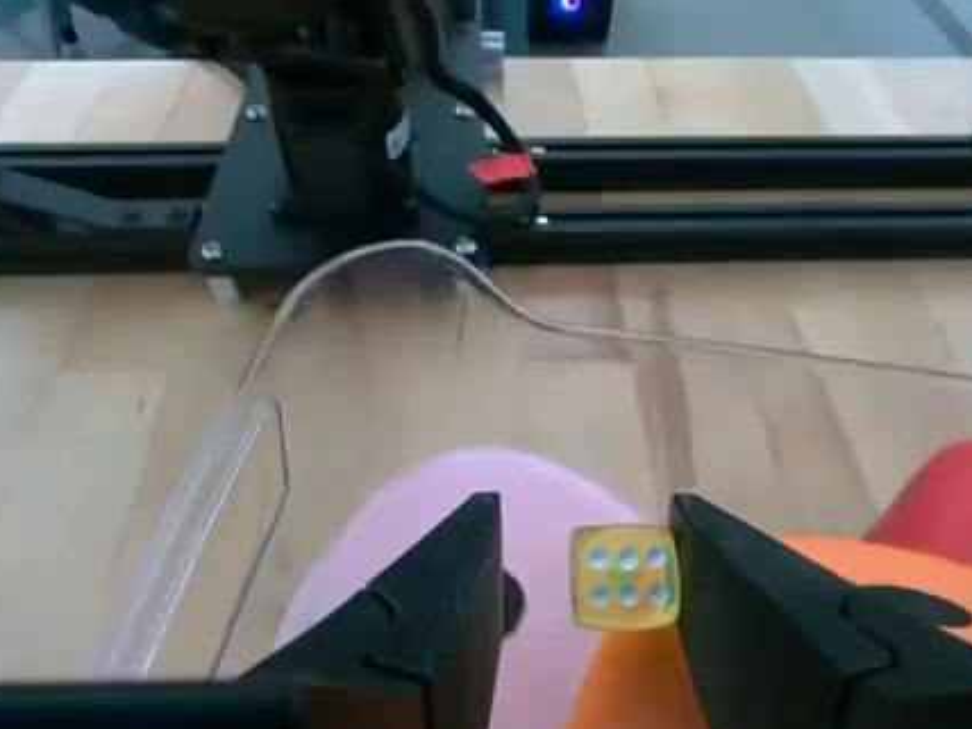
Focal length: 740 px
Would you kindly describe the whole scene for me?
A black gripper is positioned around a small yellow die above a wooden tabletop, with pink and orange rounded objects below it. A clear plastic piece stands to the left, and part of a red object shows at the right edge. Behind them, black rails run across the table beneath a dark piece of equipment with cables.
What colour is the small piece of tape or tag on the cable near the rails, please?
Red
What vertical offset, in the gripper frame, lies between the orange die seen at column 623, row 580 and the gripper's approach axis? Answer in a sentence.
The up/down offset of the orange die seen at column 623, row 580 from the tool axis, in the gripper frame, is 2 mm down.
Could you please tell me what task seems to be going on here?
The gripper seems to be picking up or placing a small die.
